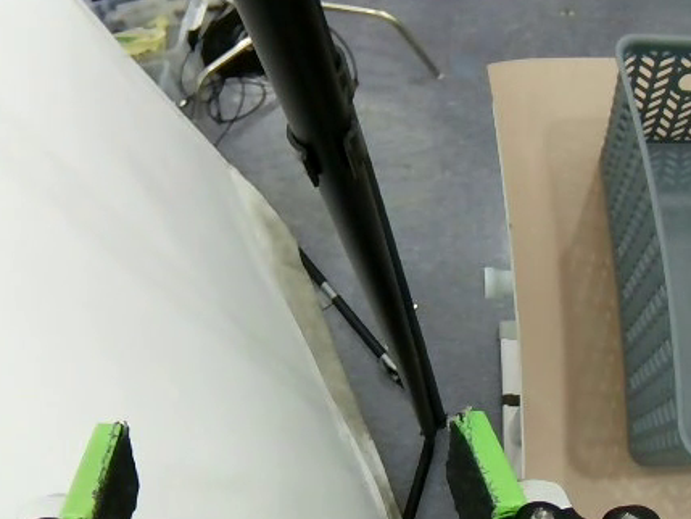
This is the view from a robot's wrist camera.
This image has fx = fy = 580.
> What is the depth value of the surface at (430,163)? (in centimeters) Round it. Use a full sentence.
Measured from the camera, the surface at (430,163) is 154 centimeters away.
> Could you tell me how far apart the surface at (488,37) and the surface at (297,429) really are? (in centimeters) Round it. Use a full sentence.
The real-world distance between the surface at (488,37) and the surface at (297,429) is approximately 133 centimeters.
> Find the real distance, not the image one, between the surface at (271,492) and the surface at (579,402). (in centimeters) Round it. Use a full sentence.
The segment joining the surface at (271,492) and the surface at (579,402) has a length of 42 centimeters.
